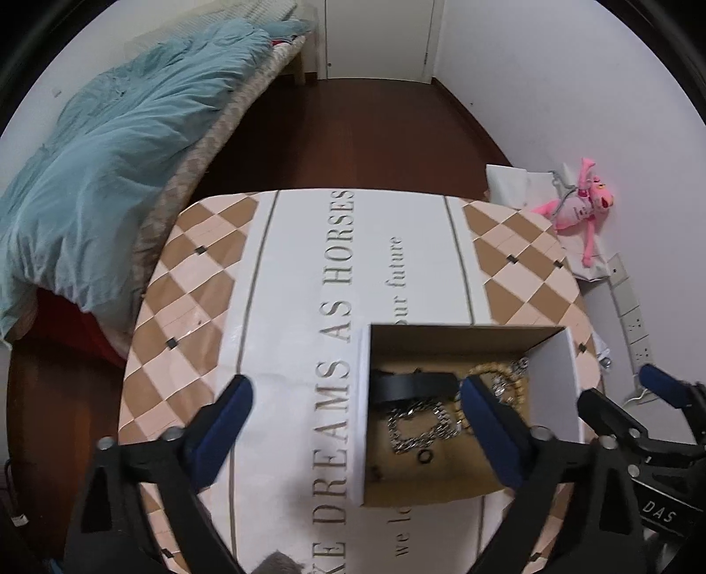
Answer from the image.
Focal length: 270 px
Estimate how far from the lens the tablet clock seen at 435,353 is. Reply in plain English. I don't see the tablet clock anywhere in the frame.
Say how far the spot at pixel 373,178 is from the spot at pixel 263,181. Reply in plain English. Roughly 18.1 in.
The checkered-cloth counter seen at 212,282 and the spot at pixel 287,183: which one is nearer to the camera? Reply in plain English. The checkered-cloth counter seen at 212,282, I think.
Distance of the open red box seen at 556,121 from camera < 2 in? This photo doesn't show any open red box.
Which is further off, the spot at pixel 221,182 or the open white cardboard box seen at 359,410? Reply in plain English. It's the spot at pixel 221,182.
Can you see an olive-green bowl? No
